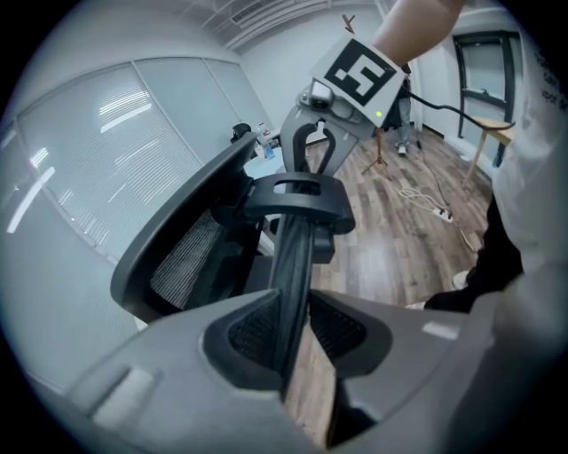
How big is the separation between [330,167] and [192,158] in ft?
5.180

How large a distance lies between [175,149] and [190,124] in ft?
1.338

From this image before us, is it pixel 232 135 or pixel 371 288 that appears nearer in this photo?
pixel 371 288

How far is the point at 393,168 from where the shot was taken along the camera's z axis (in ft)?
4.993

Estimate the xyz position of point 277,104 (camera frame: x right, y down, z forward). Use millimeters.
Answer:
(-230, -2828, 2430)

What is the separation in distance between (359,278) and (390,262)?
293 mm

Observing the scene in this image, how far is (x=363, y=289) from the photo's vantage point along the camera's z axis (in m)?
0.900

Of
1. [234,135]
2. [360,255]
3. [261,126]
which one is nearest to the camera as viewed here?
[360,255]

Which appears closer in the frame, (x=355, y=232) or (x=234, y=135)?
(x=355, y=232)

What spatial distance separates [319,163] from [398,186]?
1.525m

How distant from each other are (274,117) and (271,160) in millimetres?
2595

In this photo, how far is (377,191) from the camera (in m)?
1.425

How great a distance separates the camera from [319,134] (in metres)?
3.060

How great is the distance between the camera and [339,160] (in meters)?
0.166

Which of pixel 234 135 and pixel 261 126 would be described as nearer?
pixel 234 135

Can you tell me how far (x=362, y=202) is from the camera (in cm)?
142.1

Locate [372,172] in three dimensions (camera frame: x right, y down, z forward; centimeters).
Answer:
(122.8, -78.8, 166.8)

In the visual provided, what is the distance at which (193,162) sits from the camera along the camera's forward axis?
115.6 centimetres

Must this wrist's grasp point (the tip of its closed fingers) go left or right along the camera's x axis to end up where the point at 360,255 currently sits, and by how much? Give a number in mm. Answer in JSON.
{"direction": "right", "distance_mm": 638}

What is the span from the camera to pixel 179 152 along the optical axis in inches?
39.95

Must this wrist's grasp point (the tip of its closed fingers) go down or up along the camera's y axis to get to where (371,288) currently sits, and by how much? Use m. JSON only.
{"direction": "down", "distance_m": 0.424}

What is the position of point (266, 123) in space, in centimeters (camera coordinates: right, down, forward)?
(-47.0, -235.6, 258.7)

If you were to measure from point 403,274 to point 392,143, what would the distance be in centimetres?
254.8

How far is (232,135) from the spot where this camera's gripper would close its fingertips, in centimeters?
227.5

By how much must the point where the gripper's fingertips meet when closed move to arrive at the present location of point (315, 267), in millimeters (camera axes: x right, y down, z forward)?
(254, 325, 1089)

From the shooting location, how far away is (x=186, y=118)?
1028 mm

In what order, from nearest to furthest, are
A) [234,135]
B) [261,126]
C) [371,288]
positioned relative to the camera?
[371,288] < [234,135] < [261,126]
